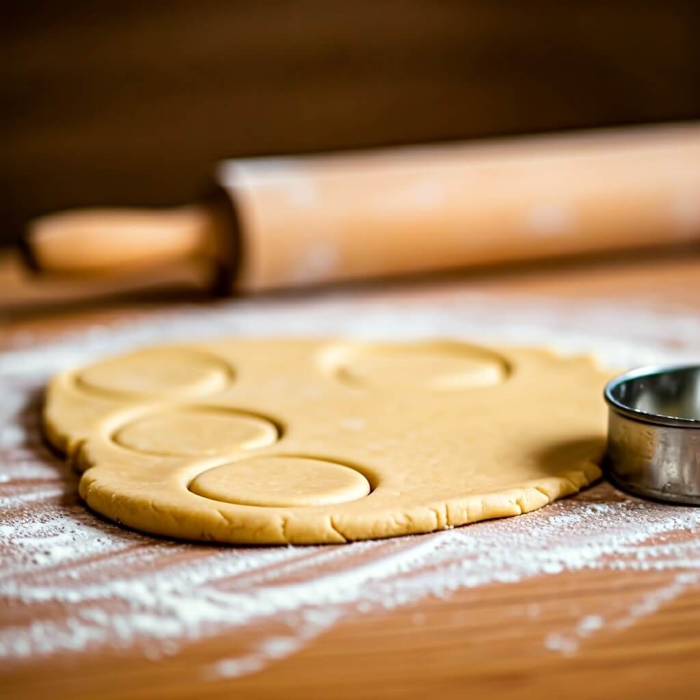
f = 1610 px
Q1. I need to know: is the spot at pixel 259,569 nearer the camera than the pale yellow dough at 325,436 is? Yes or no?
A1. yes

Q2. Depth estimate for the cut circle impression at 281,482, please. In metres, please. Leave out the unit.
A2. 0.53

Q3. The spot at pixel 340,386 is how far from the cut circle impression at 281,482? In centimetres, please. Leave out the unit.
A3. 12

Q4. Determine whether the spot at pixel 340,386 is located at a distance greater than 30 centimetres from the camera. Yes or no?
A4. yes

